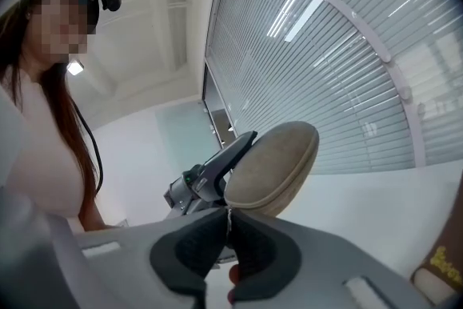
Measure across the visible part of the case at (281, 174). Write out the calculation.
Actual size ≈ 6.8 cm
Endpoints: (249, 150), (299, 188)
Size in the image = √((299 − 249)² + (188 − 150)²) = 63 px
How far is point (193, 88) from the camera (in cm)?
229.1
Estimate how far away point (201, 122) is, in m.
2.07
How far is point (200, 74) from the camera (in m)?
1.69
